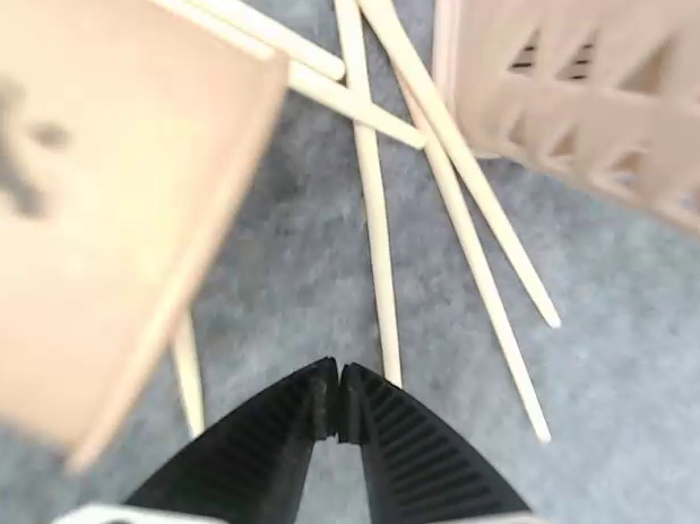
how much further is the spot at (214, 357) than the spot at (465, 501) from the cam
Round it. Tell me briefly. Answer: Something like 9 cm.
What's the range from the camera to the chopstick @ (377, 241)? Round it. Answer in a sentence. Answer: It's roughly 17 cm from the lens.
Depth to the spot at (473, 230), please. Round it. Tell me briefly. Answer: About 19 cm.
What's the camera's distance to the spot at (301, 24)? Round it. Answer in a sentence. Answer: I'd estimate 13 cm.
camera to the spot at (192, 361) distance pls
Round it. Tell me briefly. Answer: Depth: 16 cm.
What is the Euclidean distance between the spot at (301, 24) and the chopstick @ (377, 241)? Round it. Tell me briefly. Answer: Around 7 cm.
